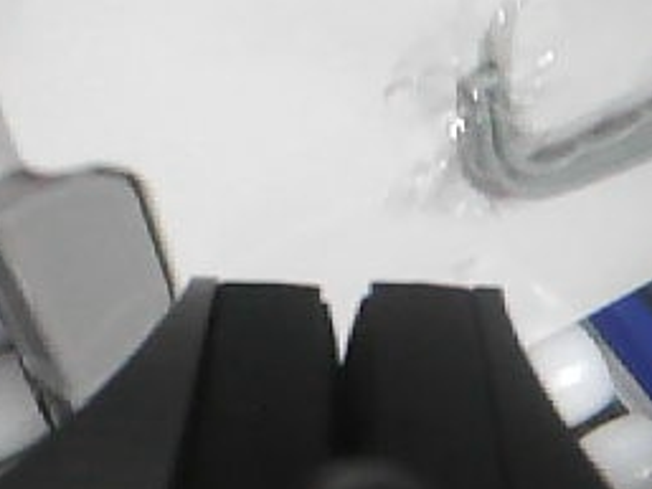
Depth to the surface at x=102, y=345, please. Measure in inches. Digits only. 9.7
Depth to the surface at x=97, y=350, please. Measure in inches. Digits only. 9.7
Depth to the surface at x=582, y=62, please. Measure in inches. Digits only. 11.0
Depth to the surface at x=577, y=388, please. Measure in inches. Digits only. 14.2
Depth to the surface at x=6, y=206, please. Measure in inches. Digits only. 8.5
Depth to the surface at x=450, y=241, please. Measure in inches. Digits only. 11.6
